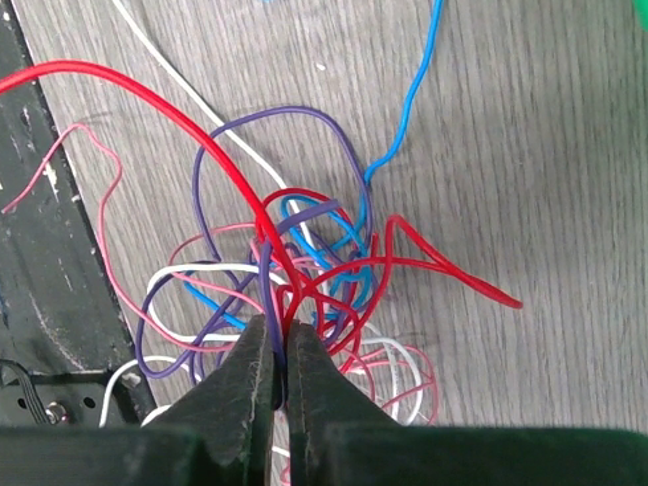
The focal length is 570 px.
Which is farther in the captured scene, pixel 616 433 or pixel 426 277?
pixel 426 277

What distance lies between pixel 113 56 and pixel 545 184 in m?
0.150

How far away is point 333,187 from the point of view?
7.72 inches

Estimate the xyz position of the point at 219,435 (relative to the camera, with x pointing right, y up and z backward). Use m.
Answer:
(-0.014, -0.025, -0.074)

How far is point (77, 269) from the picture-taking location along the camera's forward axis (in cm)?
23.7

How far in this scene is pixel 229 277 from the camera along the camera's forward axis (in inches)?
8.64

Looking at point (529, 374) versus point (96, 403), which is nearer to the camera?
point (529, 374)

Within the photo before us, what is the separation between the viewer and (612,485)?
0.033m

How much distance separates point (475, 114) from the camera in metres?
0.177

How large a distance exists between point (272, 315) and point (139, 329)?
4.95 inches

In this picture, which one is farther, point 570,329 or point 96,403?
point 96,403

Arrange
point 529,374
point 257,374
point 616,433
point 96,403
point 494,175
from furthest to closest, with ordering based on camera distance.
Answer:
point 96,403
point 529,374
point 494,175
point 257,374
point 616,433

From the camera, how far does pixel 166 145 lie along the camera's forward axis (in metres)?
0.206

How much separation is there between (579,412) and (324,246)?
10.7 cm

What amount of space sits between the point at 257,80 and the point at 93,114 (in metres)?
0.066

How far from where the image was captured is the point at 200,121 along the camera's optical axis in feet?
0.654

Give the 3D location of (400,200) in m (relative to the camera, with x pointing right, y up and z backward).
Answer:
(0.025, 0.014, -0.192)

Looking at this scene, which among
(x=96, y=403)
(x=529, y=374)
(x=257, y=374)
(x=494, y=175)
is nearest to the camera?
(x=257, y=374)

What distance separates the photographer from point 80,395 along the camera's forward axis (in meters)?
0.254

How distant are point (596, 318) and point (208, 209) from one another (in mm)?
138

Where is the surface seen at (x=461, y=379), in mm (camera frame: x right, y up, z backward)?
(50, -50, -210)

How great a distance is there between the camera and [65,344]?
254 millimetres

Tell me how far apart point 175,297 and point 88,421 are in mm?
82
